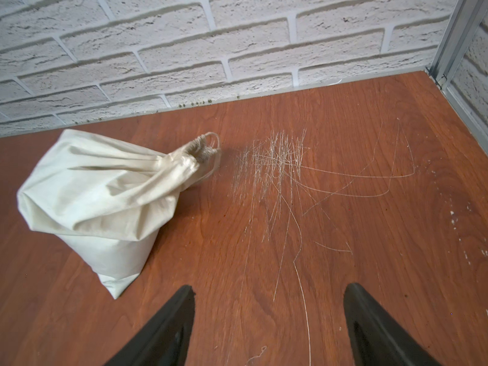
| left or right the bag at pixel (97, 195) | left |
